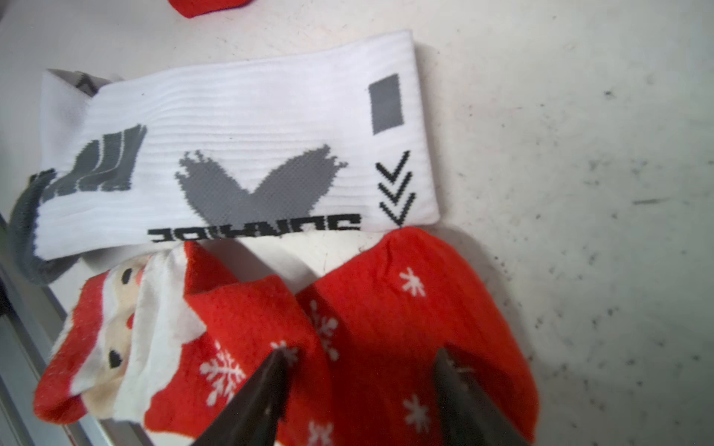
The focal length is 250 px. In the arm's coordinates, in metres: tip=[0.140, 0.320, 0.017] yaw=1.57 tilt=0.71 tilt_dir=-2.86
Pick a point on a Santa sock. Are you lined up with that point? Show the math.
Santa sock: at (406, 316)
Spot straight below the gripper: (359, 363)
Gap right in the image ≈ 0.018 m
Gap up in the image ≈ 0.018 m
Image right, in the arm's axes = (cos(yaw), sin(yaw)) = (cos(1.57), sin(1.57)) = (0.001, 1.000)
Image up, in the arm's axes = (-sin(yaw), cos(yaw)) = (-1.000, 0.001)
Move = gap right × image right + gap up × image up = 0.018 × (0.001, 1.000) + 0.018 × (-1.000, 0.001) = (-0.018, 0.018) m
Goal = tip + move = (0.140, 0.320) + (-0.018, 0.018) = (0.122, 0.338) m
Distance to move = √((-0.018)² + 0.018²) = 0.025 m
Lined up (within 0.02 m)? 0.025 ≥ 0.02, so no
